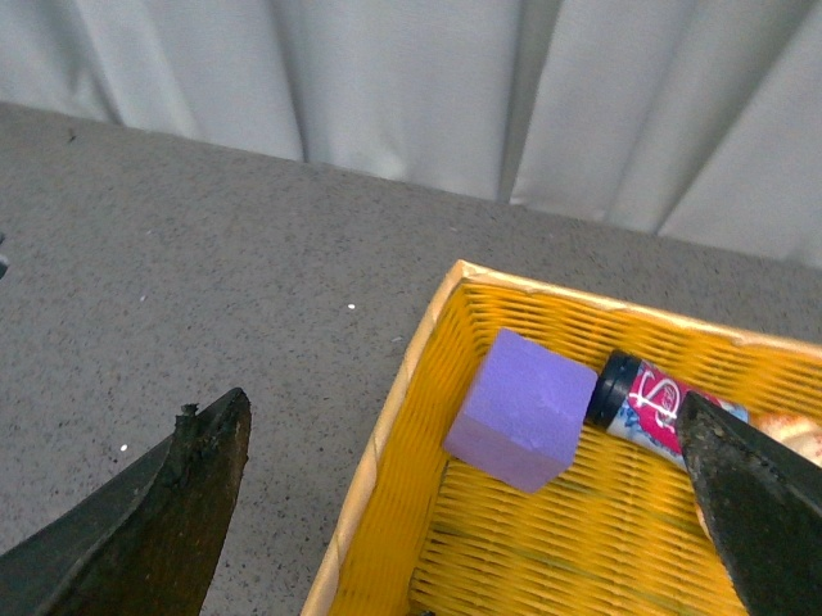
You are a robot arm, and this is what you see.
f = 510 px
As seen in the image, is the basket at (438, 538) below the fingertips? yes
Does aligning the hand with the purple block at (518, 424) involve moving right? yes
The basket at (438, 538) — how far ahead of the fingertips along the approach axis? approx. 10.5 cm
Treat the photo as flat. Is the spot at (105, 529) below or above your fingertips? below
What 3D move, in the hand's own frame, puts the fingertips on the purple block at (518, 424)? 4.3 cm right, 10.6 cm down, 11.3 cm forward
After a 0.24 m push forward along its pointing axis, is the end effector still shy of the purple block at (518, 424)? no
